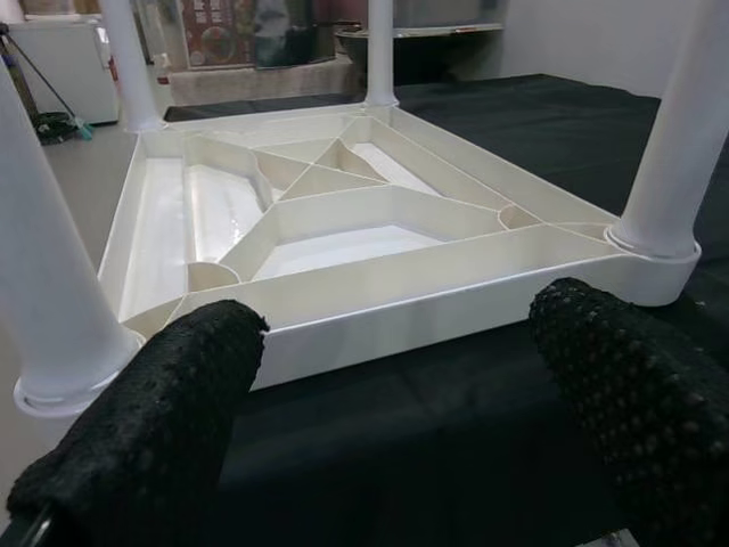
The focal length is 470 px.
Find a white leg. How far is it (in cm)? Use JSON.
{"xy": [142, 116], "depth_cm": 59.9}
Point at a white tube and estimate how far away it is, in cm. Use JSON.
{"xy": [654, 227], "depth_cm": 28.4}
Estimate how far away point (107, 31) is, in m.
0.548
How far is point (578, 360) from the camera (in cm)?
8.5
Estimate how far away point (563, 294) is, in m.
0.093
